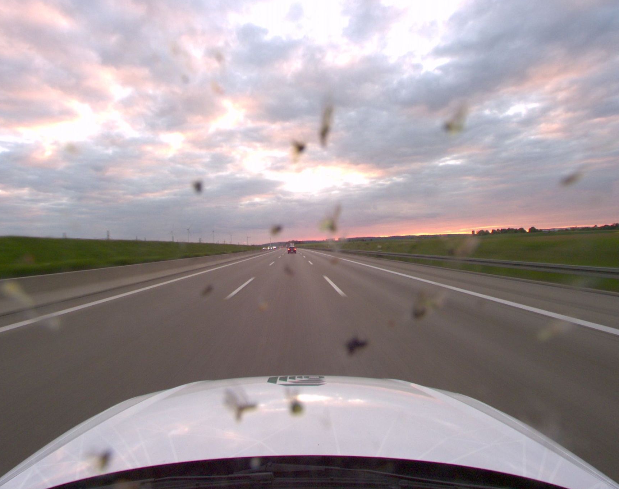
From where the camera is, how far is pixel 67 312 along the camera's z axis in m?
8.10

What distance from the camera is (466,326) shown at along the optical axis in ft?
21.1

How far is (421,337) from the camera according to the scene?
566 cm

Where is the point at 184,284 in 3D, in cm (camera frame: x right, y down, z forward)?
(-516, 160, 1403)

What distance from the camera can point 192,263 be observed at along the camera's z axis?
23.3 m

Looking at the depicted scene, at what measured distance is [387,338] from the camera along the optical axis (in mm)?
5672

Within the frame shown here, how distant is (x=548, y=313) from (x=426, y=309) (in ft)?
7.64

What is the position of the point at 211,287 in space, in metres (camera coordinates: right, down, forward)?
(-3.73, 1.57, 12.95)

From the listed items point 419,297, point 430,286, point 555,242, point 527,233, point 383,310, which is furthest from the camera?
point 527,233

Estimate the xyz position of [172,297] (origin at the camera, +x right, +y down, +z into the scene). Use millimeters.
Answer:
(-4240, 1583, 10468)

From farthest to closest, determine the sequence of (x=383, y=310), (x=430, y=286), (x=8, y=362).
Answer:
1. (x=430, y=286)
2. (x=383, y=310)
3. (x=8, y=362)

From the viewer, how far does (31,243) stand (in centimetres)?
4084

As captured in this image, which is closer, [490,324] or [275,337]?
[275,337]

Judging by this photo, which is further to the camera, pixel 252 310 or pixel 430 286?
pixel 430 286

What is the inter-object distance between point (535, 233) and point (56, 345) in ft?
67.9

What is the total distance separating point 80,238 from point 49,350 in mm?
58098

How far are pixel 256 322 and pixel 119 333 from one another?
248cm

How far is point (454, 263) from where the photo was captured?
68.0 ft

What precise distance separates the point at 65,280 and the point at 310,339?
8.75m

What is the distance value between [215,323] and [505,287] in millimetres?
9467

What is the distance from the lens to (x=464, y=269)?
18.4 m

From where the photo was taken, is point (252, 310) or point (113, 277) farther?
point (113, 277)

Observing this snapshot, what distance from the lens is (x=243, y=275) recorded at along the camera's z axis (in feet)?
57.7
